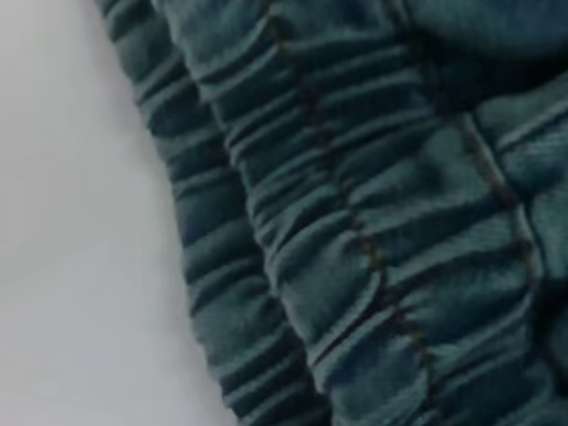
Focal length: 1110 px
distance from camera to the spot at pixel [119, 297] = 0.184m
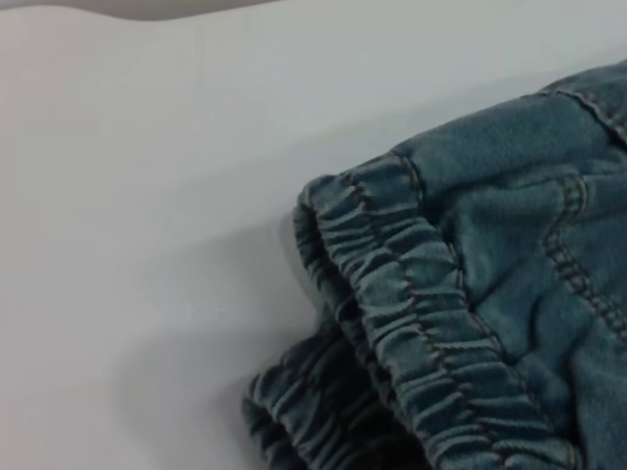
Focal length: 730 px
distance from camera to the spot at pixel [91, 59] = 0.315m
